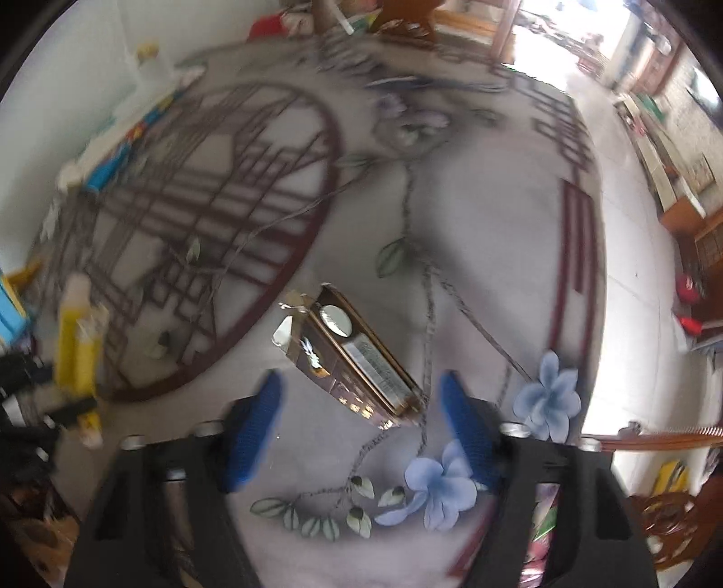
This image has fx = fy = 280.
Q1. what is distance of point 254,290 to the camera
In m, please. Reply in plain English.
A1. Point 254,290 sits about 0.180 meters away.

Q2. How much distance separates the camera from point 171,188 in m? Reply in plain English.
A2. Its depth is about 0.220 meters.

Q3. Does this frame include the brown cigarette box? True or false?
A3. true

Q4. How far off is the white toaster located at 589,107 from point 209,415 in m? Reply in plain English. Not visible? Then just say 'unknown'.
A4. unknown

